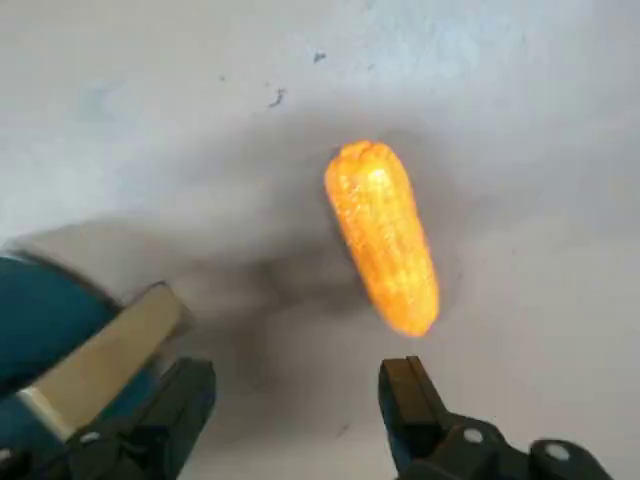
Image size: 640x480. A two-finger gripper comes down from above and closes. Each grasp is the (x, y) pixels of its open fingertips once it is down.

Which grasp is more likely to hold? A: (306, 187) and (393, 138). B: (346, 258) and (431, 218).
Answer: B

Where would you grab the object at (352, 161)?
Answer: [[338, 254], [438, 221]]

